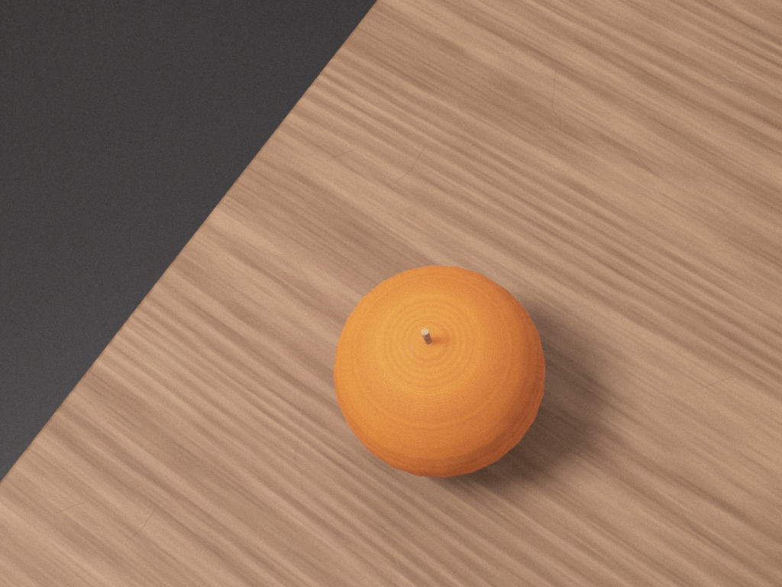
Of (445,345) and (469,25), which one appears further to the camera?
(469,25)

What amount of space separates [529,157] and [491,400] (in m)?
0.14

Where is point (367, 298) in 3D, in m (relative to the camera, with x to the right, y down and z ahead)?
(-0.008, 0.002, 0.473)

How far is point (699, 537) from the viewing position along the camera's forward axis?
1.591ft

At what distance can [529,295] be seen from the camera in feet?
1.73

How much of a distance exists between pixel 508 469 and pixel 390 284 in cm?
9.0

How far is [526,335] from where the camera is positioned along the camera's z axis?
1.523 ft

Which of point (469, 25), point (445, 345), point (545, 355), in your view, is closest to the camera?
point (445, 345)

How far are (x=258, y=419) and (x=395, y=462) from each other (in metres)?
0.08

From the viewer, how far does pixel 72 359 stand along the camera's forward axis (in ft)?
4.50

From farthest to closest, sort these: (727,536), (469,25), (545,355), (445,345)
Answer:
1. (469,25)
2. (545,355)
3. (727,536)
4. (445,345)

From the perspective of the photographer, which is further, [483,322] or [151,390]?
[151,390]

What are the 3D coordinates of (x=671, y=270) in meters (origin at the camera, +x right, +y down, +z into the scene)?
(0.111, -0.009, 0.522)

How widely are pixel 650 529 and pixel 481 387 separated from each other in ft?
0.31

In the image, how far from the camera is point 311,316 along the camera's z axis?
0.54m

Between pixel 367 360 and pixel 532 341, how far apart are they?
6.0cm

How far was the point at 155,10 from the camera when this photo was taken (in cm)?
150.8

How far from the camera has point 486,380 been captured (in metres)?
0.45

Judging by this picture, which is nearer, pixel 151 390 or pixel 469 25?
pixel 151 390

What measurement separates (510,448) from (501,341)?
44 millimetres

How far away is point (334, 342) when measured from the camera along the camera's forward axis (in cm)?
53.1

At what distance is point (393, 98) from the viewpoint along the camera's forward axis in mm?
566

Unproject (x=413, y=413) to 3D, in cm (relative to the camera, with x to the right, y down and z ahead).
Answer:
(0.8, 4.1, 44.9)
